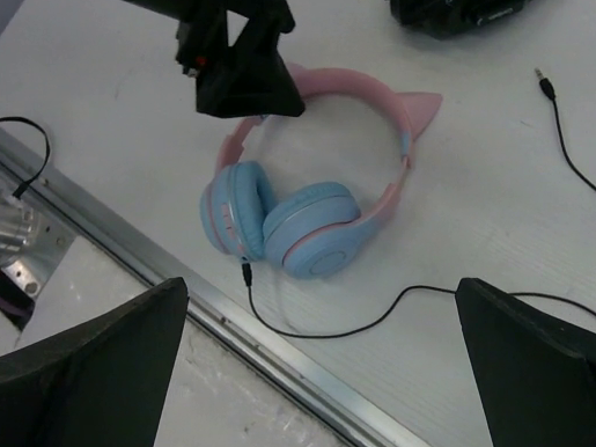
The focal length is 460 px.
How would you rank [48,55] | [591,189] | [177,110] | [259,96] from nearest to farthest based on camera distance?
[259,96]
[591,189]
[177,110]
[48,55]

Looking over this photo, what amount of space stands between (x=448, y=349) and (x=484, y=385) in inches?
10.16

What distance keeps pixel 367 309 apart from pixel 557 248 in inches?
6.41

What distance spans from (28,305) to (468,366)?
1.544ft

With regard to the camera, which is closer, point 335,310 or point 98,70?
point 335,310

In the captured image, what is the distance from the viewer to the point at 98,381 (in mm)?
94

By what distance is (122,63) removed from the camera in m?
0.571

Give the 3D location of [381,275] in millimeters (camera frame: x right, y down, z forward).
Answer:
(74, 45, 397)

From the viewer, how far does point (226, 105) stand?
322mm

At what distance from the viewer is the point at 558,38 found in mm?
386

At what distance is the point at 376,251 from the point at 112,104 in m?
0.374

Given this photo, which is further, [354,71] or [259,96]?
[354,71]

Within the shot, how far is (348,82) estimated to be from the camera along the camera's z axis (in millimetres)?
432

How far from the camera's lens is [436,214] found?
0.391m

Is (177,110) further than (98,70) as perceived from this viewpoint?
No

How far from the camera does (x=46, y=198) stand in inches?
21.98

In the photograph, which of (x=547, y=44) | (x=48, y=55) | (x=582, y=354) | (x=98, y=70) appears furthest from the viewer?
(x=48, y=55)

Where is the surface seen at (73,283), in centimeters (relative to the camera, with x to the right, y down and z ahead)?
(-24.4, 6.5, 51.1)

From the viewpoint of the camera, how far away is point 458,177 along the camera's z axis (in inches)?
15.41

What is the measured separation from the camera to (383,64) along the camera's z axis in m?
0.442

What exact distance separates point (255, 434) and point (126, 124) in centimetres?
37.2

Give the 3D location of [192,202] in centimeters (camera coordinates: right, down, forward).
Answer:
(-11.0, -2.3, 48.7)

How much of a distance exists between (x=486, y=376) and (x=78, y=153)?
0.558 m
